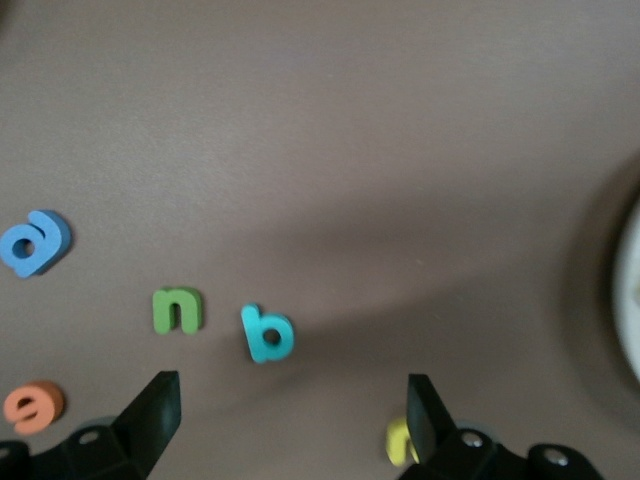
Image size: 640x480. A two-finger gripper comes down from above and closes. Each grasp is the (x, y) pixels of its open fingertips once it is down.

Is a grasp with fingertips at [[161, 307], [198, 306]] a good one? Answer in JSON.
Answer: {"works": false, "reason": "too_narrow"}

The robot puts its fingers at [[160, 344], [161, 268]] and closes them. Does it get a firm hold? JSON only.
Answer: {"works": true}

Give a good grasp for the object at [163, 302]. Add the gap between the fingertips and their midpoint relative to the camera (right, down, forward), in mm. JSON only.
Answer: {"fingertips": [[136, 308], [222, 306]], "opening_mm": 46, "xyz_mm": [-78, 36, 210]}

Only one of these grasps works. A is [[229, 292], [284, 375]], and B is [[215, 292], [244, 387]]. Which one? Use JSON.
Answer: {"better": "A", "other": "misses"}

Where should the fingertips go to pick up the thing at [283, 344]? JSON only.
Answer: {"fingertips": [[228, 337], [309, 319]]}

